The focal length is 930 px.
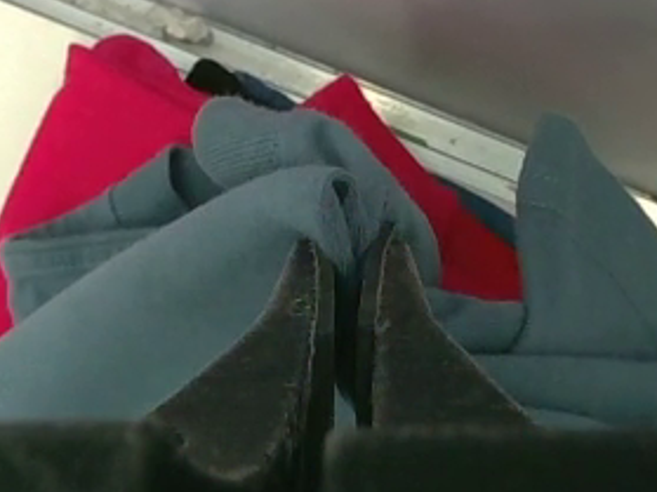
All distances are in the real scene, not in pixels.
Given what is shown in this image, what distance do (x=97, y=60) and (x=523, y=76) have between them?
15.4cm

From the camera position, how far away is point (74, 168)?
330 millimetres

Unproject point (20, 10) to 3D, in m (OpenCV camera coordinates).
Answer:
(-0.144, -0.110, 0.433)

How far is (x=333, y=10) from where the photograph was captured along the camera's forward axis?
1.144 ft

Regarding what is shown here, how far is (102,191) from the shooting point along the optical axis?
0.33 metres

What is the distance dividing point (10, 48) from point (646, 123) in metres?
0.29

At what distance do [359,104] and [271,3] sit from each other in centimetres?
6.9

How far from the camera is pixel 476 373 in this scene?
93 mm

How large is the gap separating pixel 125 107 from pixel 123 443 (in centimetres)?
30.1

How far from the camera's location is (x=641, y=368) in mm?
213

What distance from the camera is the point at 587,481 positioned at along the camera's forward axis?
3.3 centimetres

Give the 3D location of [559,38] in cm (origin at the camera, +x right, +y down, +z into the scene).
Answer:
(7.0, -6.3, 27.1)

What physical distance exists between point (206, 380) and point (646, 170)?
0.35 meters

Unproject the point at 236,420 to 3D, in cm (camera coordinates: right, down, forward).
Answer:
(-0.8, 1.5, 8.3)

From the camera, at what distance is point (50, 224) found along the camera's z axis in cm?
31.2

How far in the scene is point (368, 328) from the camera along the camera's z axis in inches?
4.28

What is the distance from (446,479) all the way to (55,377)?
0.20m

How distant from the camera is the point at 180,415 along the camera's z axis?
0.278 ft
